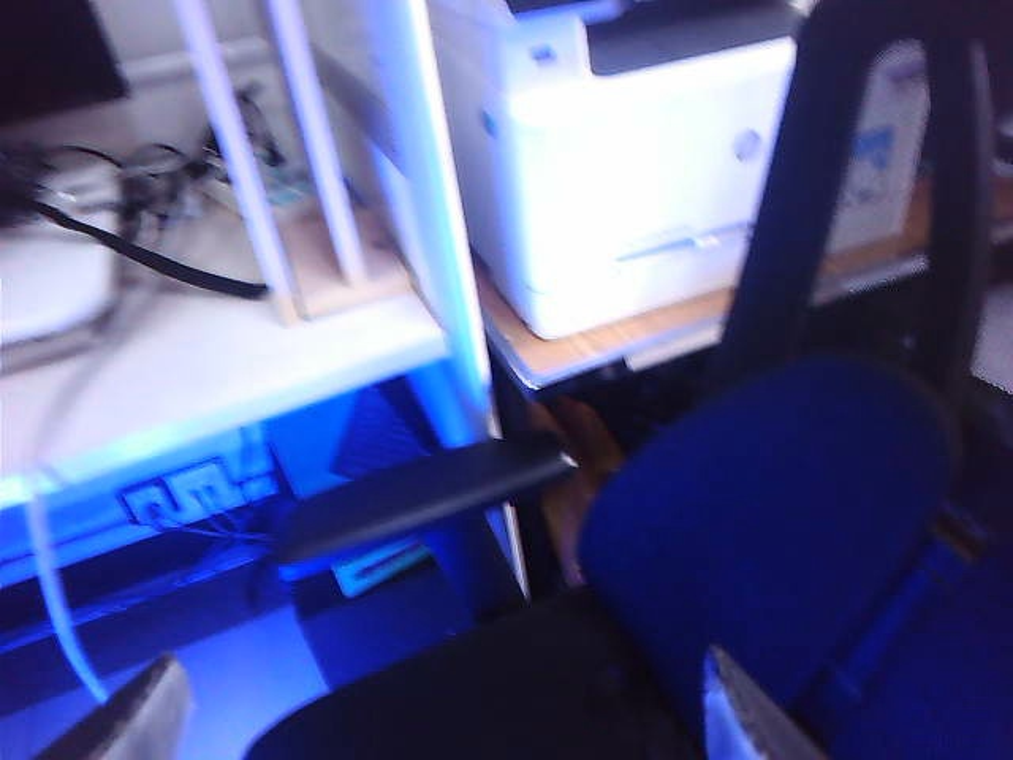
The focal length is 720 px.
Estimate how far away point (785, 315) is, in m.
0.54
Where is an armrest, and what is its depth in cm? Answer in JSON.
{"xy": [388, 505], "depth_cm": 59.7}
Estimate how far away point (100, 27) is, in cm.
81.8
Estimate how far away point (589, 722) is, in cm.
61.7
